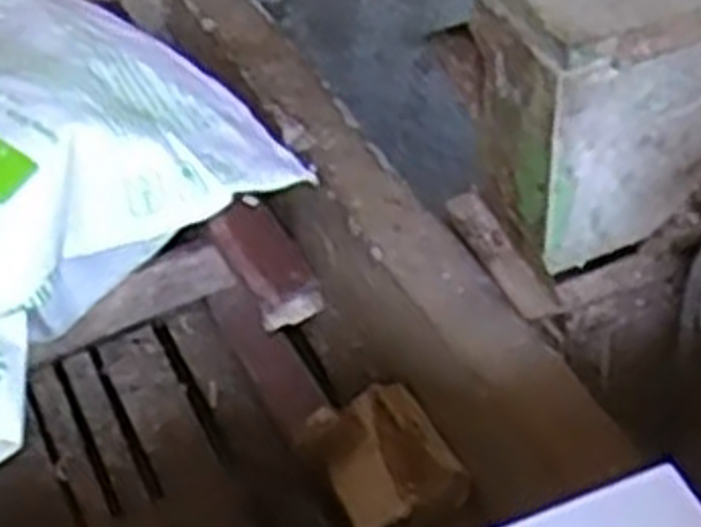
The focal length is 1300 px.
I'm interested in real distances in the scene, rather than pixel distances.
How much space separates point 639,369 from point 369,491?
10.39 inches

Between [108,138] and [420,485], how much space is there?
445mm

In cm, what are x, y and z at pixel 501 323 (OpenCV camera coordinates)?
(13.6, 5.4, 117.7)

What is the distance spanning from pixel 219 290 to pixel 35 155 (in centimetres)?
30.3

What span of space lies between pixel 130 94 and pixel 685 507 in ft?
2.163

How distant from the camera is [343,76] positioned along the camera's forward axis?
189.3cm

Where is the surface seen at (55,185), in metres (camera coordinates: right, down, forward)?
(-0.241, -0.064, 1.048)

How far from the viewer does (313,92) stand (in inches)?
54.70

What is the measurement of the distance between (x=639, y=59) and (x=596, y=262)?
8.05 inches

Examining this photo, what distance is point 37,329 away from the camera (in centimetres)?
110.4

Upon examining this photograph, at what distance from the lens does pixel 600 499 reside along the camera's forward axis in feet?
2.416

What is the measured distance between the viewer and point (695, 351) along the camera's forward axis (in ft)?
3.798

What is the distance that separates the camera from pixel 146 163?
108.8 cm

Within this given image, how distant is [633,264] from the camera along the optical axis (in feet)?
3.660

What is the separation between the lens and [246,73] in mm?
1418

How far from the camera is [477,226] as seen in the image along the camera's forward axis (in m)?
1.160

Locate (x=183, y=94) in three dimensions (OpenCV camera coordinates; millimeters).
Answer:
(-159, -161, 1222)

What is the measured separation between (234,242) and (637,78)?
15.16 inches
